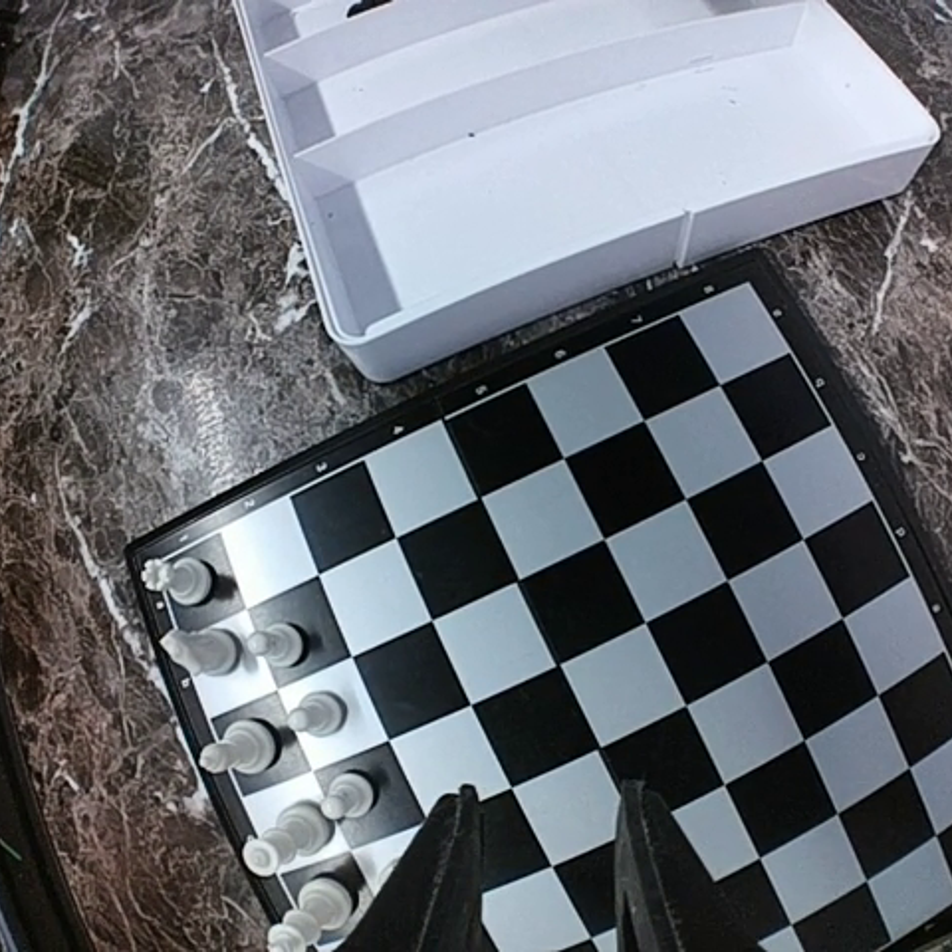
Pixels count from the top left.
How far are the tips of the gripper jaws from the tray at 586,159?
26.9 cm.

